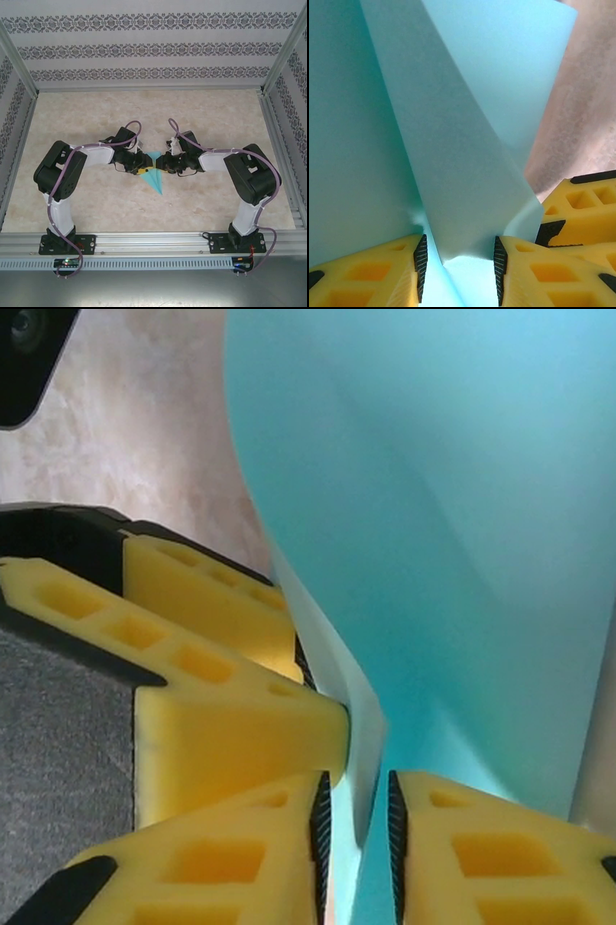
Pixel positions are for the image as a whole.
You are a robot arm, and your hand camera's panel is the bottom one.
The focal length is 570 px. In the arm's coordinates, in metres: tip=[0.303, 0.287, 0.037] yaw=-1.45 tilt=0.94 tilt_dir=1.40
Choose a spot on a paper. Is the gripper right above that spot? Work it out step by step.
Paper: at (473, 519)
Spot straight below the gripper: (467, 750)
Offset right in the image ≈ 0.000 m
Offset up in the image ≈ 0.044 m
Image right, in the arm's axes = (cos(yaw), sin(yaw)) = (cos(-1.45), sin(-1.45)) = (0.121, -0.993)
Image up, in the arm's axes = (-sin(yaw), cos(yaw)) = (0.993, 0.121)
Move = offset right * image right + offset up * image up = 0.000 * (0.121, -0.993) + 0.044 * (0.993, 0.121) = (0.044, 0.005) m
New position = tip + move = (0.303, 0.287) + (0.044, 0.005) = (0.347, 0.292) m
Length of the move = sqrt(0.044^2 + 0.005^2) = 0.044 m
Lined up (within 0.02 m)? 0.044 >= 0.02, so no
